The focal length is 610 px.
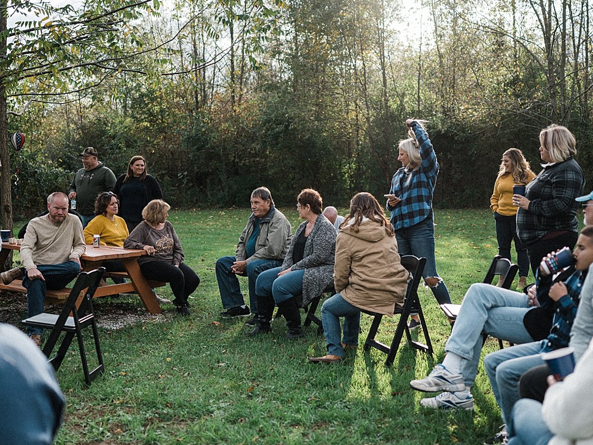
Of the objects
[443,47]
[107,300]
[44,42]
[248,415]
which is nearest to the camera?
[248,415]

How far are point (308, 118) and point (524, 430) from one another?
66.2ft

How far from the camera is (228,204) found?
23470 millimetres

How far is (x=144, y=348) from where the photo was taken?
5.72 metres

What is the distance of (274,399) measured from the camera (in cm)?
438

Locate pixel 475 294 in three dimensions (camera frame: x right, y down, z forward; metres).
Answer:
(1.22, 0.49, 4.13)

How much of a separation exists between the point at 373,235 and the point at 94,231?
13.0 feet

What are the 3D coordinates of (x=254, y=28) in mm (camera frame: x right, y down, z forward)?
(-498, -2279, 7184)

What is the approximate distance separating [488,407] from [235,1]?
5.17m

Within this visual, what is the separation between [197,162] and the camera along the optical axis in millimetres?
23682

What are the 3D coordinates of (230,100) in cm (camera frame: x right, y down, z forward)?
(-264, -490, 2442)

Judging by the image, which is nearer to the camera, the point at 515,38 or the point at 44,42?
the point at 44,42

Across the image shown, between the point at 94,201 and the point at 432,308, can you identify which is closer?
the point at 432,308

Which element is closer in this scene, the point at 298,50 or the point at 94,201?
the point at 94,201

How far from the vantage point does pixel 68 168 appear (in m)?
23.4

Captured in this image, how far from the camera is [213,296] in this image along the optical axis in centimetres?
793

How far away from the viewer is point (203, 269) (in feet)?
33.2

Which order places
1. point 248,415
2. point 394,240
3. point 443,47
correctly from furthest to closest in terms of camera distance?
1. point 443,47
2. point 394,240
3. point 248,415

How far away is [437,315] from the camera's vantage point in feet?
22.2

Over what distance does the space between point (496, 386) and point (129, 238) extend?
15.9ft

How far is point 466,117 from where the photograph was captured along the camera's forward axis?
19.0 metres

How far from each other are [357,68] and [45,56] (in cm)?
1628

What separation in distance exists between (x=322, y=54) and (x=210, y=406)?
19.2m
